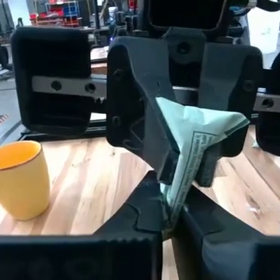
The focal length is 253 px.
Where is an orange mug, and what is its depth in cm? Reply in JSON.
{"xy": [17, 178], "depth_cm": 34.6}
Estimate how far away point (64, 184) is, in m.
0.467
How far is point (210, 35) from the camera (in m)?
0.148
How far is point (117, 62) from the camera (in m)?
0.124
